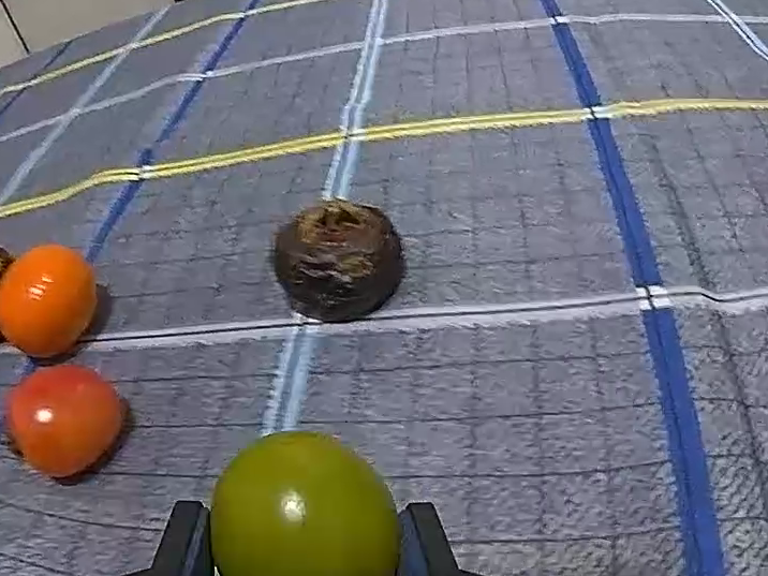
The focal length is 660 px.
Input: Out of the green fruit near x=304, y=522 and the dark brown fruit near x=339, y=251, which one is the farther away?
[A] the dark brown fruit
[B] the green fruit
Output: A
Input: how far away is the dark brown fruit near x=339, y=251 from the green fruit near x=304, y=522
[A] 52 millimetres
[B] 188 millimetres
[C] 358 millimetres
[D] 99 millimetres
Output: D
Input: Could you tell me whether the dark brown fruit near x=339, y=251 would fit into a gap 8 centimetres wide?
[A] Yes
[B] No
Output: A
